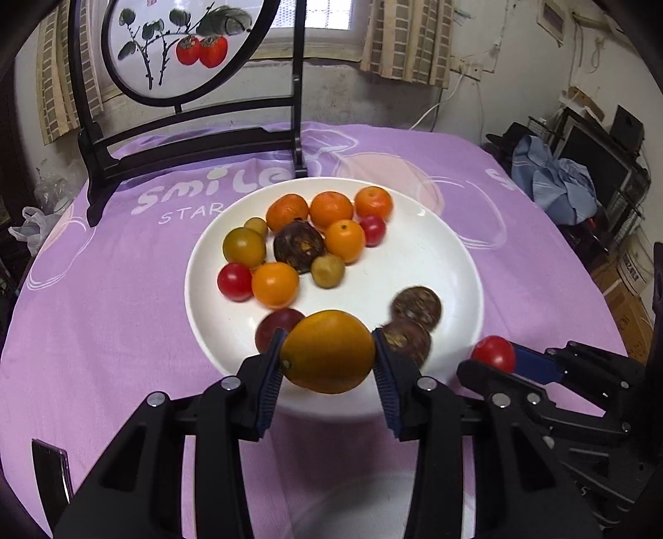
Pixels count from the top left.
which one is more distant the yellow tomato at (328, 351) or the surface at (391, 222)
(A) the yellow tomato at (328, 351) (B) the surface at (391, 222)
(B)
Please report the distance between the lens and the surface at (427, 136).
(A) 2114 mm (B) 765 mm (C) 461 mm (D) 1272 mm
(C)
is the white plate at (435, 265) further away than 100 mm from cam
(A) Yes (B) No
(A)
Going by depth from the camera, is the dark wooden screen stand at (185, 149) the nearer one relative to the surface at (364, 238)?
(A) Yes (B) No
(B)
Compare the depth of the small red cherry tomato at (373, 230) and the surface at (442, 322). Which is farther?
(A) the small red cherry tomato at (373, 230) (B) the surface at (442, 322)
(A)
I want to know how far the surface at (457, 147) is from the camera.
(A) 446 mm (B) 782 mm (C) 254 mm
(A)
